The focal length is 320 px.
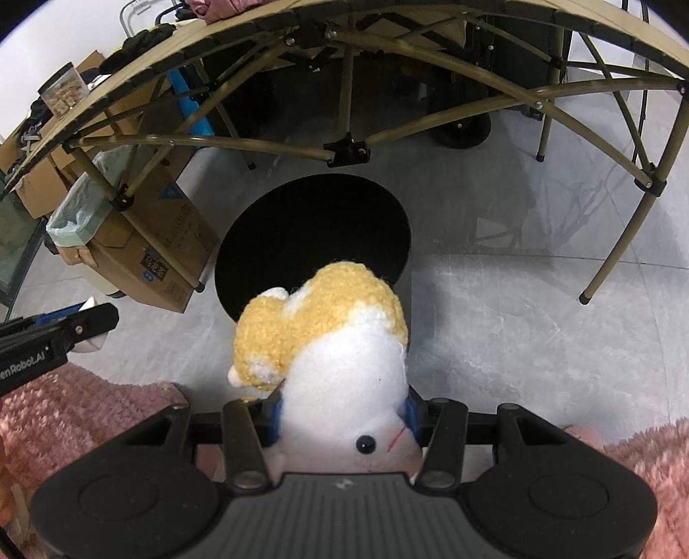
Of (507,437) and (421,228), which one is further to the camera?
(421,228)

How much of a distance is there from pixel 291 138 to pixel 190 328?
661 mm

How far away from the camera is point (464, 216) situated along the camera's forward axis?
636 mm

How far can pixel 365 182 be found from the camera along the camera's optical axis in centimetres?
34.7

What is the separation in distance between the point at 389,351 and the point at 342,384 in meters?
0.024

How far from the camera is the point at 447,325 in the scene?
1.772 feet

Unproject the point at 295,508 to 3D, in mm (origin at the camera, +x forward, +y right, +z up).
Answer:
(48, -9, -35)

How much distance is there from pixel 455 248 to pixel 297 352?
55.3cm

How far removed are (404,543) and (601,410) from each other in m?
0.581

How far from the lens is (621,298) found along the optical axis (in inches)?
18.74

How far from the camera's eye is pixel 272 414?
9.8cm

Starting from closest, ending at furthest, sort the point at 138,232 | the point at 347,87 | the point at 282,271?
the point at 347,87 < the point at 282,271 < the point at 138,232

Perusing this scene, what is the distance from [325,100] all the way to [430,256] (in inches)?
31.71

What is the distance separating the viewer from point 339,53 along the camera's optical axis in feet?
1.962

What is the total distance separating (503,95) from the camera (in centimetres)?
22.7

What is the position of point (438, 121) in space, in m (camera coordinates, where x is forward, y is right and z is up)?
(0.276, 0.094, 0.193)

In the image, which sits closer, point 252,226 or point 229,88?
point 229,88

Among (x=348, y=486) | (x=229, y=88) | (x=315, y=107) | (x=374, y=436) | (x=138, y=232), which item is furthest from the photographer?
(x=315, y=107)

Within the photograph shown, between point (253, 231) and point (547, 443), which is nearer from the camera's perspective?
point (547, 443)

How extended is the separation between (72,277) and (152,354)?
693 millimetres

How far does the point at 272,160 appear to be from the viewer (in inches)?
34.17

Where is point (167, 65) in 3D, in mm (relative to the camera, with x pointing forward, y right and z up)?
(156, -133, 183)

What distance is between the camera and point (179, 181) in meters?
0.952
